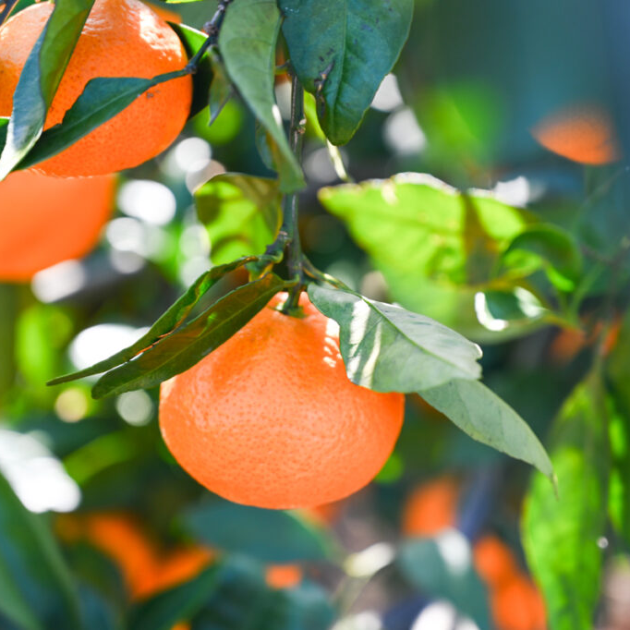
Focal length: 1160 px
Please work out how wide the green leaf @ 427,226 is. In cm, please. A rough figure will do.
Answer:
The breadth of the green leaf @ 427,226 is about 3 cm.
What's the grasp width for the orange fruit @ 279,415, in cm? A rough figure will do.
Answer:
The breadth of the orange fruit @ 279,415 is about 6 cm.
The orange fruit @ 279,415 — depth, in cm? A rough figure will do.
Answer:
Looking through the camera, the orange fruit @ 279,415 is about 28 cm away.
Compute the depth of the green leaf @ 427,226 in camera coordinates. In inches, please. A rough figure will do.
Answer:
The estimated depth of the green leaf @ 427,226 from the camera is 15 in.
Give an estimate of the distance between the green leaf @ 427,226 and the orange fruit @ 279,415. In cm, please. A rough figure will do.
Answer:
Going straight from the green leaf @ 427,226 to the orange fruit @ 279,415 covers 13 cm.
